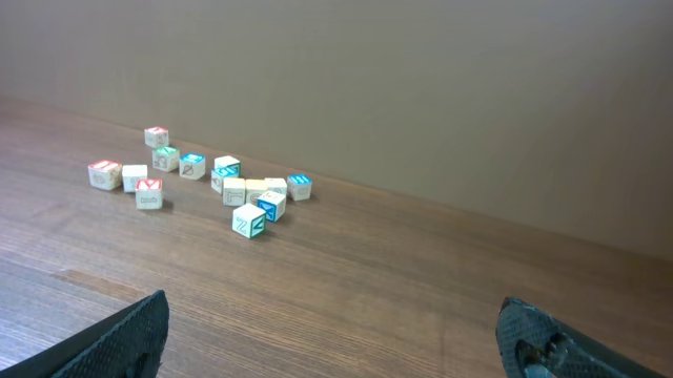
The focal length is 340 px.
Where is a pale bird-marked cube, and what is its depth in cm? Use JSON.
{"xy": [103, 169], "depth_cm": 46.6}
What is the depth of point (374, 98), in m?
0.581
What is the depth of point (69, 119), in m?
0.681
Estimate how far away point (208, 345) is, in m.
0.287
